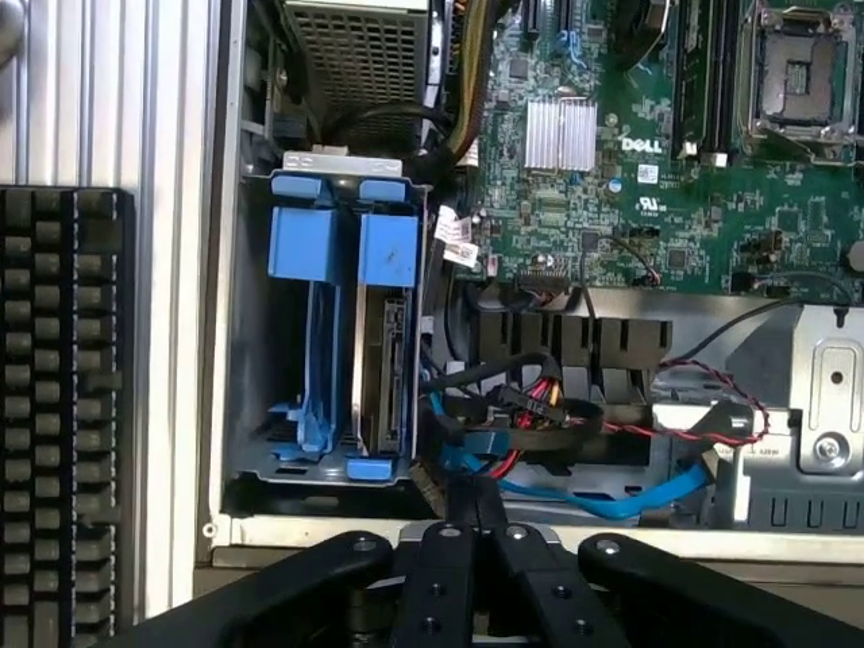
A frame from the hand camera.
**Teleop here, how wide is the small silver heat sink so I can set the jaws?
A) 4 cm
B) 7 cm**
A) 4 cm

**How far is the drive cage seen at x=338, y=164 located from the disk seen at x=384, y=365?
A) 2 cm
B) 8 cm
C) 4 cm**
B) 8 cm

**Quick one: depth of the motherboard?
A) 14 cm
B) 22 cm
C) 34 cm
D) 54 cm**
C) 34 cm

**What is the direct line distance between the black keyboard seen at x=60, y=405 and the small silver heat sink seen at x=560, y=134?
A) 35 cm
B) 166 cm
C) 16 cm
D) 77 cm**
A) 35 cm

